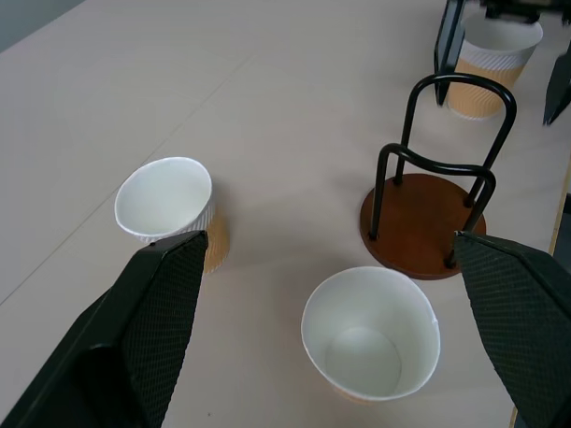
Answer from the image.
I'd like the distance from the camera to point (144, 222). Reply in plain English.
In camera coordinates, point (144, 222) has a depth of 0.280 meters.
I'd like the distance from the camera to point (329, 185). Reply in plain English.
In camera coordinates, point (329, 185) has a depth of 0.363 meters.
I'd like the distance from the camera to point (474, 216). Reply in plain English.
In camera coordinates, point (474, 216) has a depth of 0.234 meters.
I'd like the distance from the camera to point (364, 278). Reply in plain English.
In camera coordinates, point (364, 278) has a depth of 0.223 meters.
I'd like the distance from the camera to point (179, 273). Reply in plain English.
In camera coordinates, point (179, 273) has a depth of 0.084 meters.
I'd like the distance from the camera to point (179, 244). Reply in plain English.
In camera coordinates, point (179, 244) has a depth of 0.087 meters.
